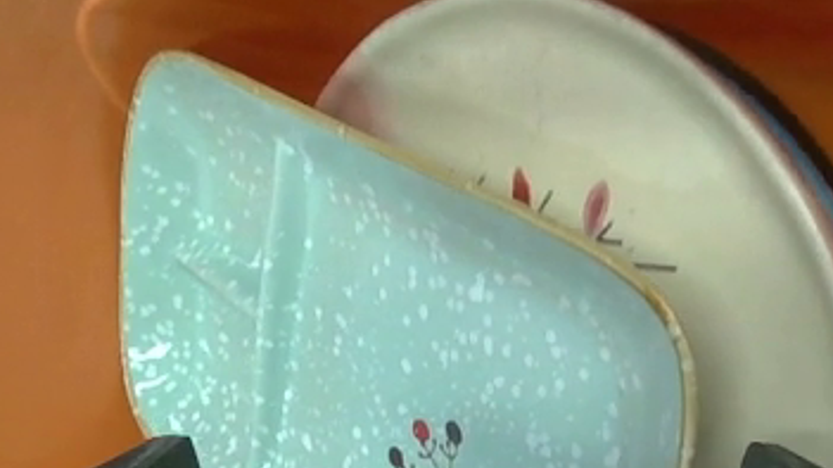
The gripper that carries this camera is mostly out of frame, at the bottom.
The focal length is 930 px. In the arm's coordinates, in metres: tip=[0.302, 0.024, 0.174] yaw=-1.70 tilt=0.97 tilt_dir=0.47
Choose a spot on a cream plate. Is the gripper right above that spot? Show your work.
Cream plate: pixel (537, 91)
Where the gripper would land: (608, 421)
Error right in the image ≈ -0.027 m
Error up in the image ≈ 0.066 m
Image right, in the arm's axes = (cos(yaw), sin(yaw)) = (cos(-1.70), sin(-1.70)) = (-0.129, -0.992)
Image up, in the arm's axes = (-sin(yaw), cos(yaw)) = (0.992, -0.129)
Move = error right × image right + error up × image up = -0.027 × (-0.129, -0.992) + 0.066 × (0.992, -0.129) = (0.069, 0.018) m
Goal = tip + move = (0.302, 0.024) + (0.069, 0.018) = (0.371, 0.042) m
Length of the move = √(0.069² + 0.018²) = 0.071 m
Lined up (within 0.02 m)? 0.071 ≥ 0.02, so no
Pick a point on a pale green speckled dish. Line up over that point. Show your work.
Pale green speckled dish: pixel (433, 400)
Where the gripper would land: (608, 421)
Error right in the image ≈ -0.054 m
Error up in the image ≈ -0.004 m
Image right, in the arm's axes = (cos(yaw), sin(yaw)) = (cos(-1.70), sin(-1.70)) = (-0.129, -0.992)
Image up, in the arm's axes = (-sin(yaw), cos(yaw)) = (0.992, -0.129)
Move = error right × image right + error up × image up = -0.054 × (-0.129, -0.992) + (-0.004) × (0.992, -0.129) = (0.003, 0.054) m
Goal = tip + move = (0.302, 0.024) + (0.003, 0.054) = (0.305, 0.078) m
Length of the move = √(0.003² + 0.054²) = 0.054 m
Already lined up (within 0.02 m)? 0.054 ≥ 0.02, so no
